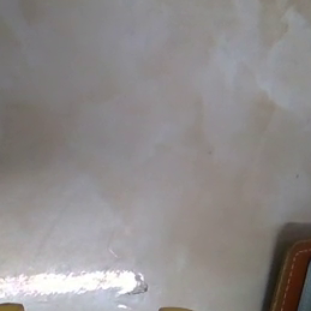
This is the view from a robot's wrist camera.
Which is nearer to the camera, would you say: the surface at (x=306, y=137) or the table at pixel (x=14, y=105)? the table at pixel (x=14, y=105)
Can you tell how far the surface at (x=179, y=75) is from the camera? 5.6 in
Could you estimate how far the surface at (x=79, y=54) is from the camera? 4.9 in
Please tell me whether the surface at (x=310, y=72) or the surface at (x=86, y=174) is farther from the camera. the surface at (x=310, y=72)
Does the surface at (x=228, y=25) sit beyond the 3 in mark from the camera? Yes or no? yes
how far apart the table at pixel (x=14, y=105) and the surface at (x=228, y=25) 2.8 in
